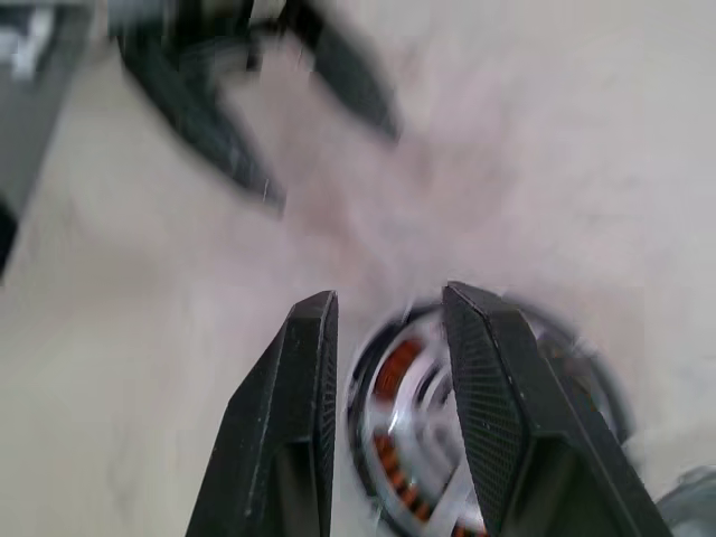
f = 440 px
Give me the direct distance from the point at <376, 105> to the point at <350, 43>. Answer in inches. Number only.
1.4

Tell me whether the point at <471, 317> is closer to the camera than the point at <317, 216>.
Yes

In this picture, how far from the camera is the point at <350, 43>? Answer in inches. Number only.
7.2

